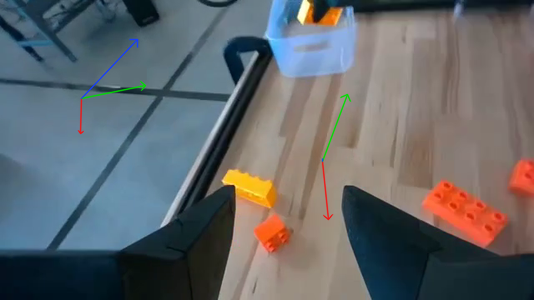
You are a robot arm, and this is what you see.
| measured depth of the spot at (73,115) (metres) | 2.19 |
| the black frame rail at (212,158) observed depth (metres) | 0.39 |
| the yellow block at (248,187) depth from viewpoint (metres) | 0.33 |
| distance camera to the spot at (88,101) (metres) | 2.26 |
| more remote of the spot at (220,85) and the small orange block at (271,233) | spot at (220,85) |
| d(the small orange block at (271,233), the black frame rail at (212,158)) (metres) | 0.15 |
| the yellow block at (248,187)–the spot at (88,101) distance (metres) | 2.49 |
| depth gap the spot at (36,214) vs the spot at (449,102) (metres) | 1.27 |
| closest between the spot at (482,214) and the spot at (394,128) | spot at (482,214) |
